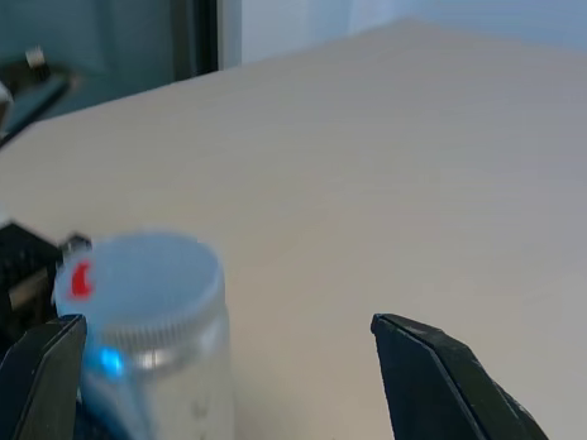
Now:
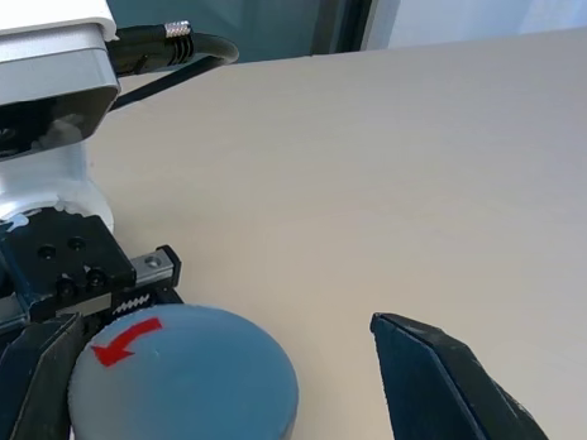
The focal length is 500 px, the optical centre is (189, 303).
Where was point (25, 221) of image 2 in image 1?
out of view
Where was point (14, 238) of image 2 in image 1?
out of view
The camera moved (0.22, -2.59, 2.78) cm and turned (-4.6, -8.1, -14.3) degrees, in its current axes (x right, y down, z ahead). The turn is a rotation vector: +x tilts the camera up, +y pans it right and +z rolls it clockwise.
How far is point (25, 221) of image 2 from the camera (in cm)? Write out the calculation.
Same point in image 1: out of view, so can't triangulate
Estimated depth ≈ 16.2 cm
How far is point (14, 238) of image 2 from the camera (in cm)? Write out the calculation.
Same point in image 1: out of view, so can't triangulate
Estimated depth ≈ 15.6 cm
